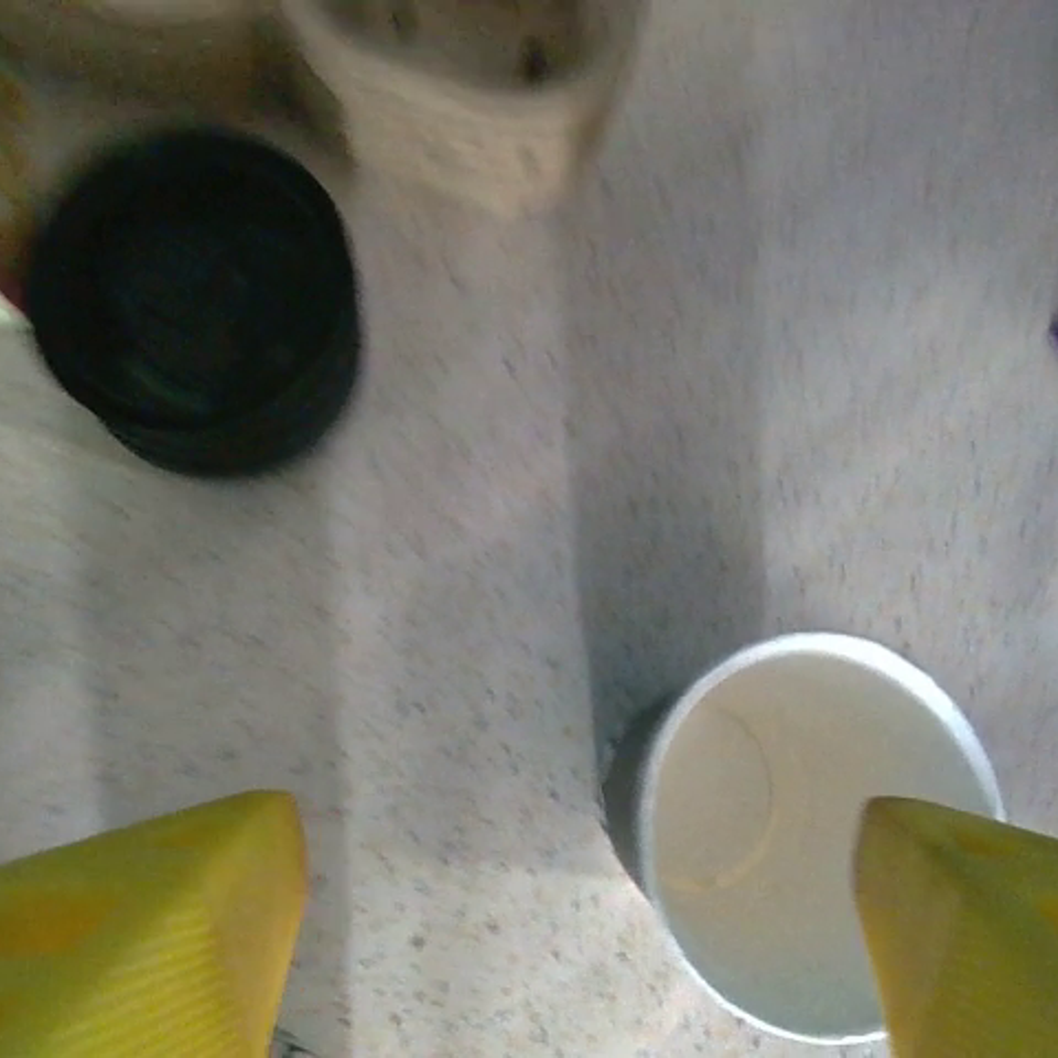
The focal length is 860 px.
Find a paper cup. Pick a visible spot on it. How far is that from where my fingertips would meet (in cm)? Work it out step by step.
Where the fingertips would meet: pixel (575, 842), depth ≈ 9.3 cm
Paper cup: pixel (737, 787), depth ≈ 29.9 cm
Ahead = object depth − fingertip depth = 29.9 − 9.3 = 20.6 cm
Right of the fingertips ≈ 5.9 cm
Down from the fingertips ≈ 5.6 cm
Total distance = √(ahead² + right² + down²) = √(20.6² + 5.9² + 5.6²) = 22.1 cm
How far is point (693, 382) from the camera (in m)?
0.330
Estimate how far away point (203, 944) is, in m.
0.072
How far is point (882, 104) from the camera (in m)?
0.375
